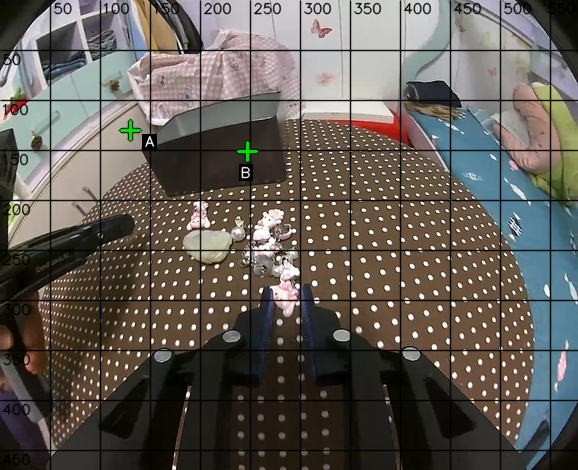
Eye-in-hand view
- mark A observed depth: 684 mm
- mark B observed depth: 188 mm
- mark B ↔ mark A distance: 874 mm
